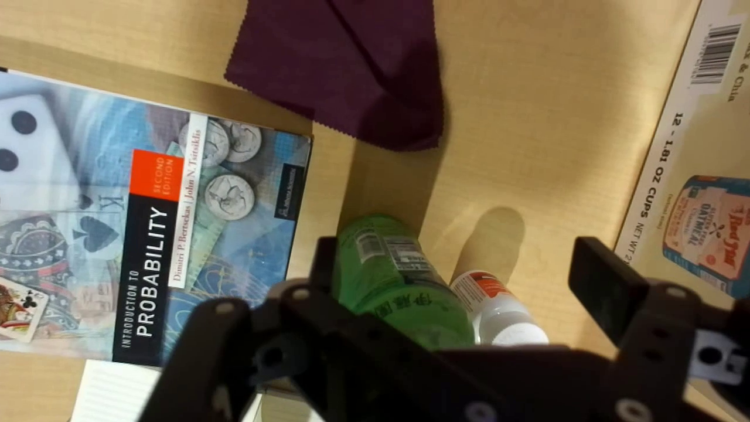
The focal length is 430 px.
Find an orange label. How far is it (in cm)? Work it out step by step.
Location: (157, 167)
Endpoints: (132, 171), (180, 179)
Apparent size = √((180 − 132)² + (179 − 171)²) = 49 px
Physical size ≈ 3.1 cm
Distance = focal length × physical size / apparent size = 430 × 3.1 / 49 = 27.2 cm
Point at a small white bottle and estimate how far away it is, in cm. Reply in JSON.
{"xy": [506, 327], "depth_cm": 28.9}
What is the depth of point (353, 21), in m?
0.31
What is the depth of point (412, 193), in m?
0.35
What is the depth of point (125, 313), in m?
0.31
